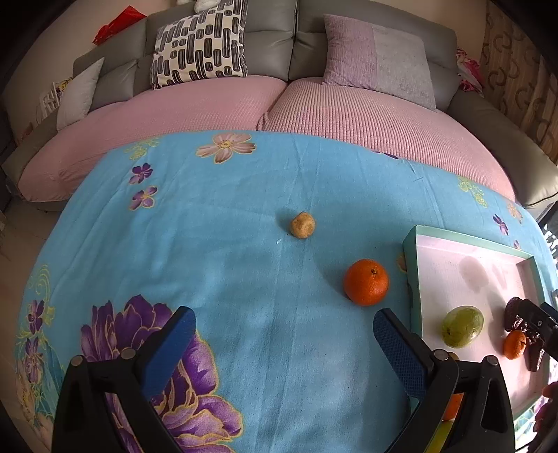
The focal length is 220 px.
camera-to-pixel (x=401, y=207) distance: 0.235 metres
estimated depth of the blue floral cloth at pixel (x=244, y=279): 0.182 metres
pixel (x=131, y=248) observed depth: 0.191 metres
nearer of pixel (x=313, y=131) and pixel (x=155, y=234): Pixel (x=155, y=234)
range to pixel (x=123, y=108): 0.477 metres
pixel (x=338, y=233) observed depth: 0.212 metres
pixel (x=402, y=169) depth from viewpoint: 0.275 metres
